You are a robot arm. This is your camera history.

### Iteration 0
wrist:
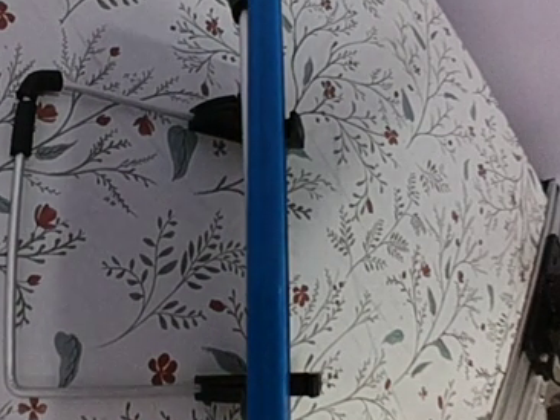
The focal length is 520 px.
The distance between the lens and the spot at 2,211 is 211 mm.

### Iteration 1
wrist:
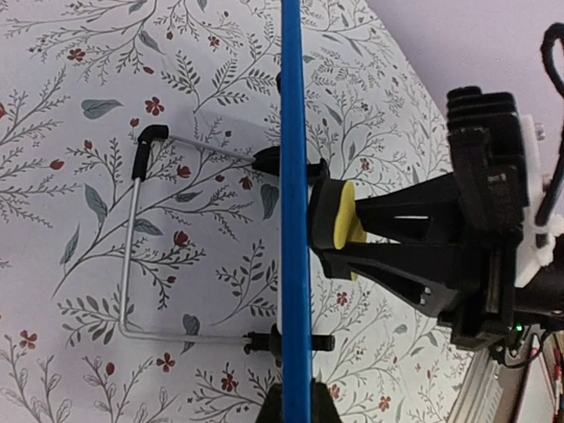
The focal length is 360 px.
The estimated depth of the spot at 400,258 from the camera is 167 mm.
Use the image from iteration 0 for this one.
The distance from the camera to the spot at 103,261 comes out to 239 mm.
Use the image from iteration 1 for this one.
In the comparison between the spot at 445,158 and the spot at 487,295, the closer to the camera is the spot at 487,295.
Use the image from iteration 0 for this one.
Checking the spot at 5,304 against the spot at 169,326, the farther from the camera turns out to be the spot at 169,326.
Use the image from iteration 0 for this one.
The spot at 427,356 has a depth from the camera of 386 mm.
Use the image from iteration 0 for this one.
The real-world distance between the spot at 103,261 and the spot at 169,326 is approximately 46 mm.
